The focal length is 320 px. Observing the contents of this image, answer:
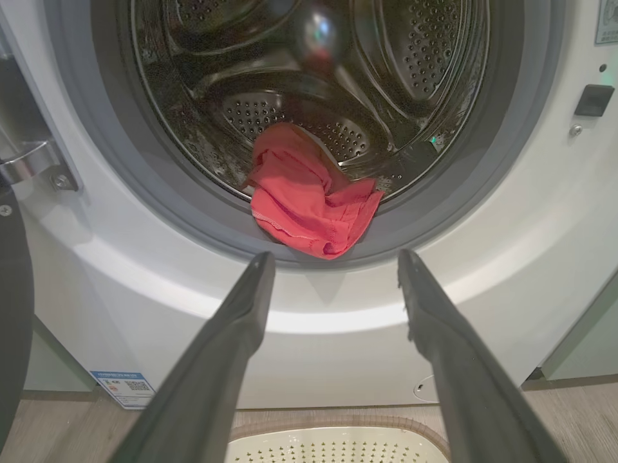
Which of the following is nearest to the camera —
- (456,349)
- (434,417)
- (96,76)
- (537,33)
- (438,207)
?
(456,349)

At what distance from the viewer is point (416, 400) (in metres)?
0.466

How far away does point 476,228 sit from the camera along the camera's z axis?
0.273 metres

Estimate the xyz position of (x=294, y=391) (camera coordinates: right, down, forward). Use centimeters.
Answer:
(-1.9, 22.0, 44.4)

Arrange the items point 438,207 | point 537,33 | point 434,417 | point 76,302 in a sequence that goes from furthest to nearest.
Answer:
point 434,417 > point 76,302 > point 438,207 > point 537,33

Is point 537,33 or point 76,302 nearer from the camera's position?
point 537,33

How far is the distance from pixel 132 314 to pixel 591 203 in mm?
438

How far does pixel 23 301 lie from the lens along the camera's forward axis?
0.245 m

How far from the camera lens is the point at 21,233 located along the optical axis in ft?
0.768

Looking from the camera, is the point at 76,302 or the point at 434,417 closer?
the point at 76,302

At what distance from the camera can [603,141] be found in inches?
8.18

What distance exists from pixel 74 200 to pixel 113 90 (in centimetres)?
10.2

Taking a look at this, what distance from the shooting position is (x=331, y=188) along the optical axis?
327mm

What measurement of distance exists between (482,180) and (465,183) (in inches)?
0.51

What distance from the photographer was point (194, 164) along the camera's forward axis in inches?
12.88

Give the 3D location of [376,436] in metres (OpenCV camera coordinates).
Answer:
(0.078, 0.240, 0.366)

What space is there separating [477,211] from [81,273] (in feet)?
1.182

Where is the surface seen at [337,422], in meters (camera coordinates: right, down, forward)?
(0.033, 0.223, 0.371)

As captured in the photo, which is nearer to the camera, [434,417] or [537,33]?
[537,33]

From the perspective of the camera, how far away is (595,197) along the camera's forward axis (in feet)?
0.739

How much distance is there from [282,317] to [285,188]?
143 millimetres

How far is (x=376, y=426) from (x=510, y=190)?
29.5 centimetres

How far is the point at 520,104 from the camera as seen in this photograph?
7.82 inches
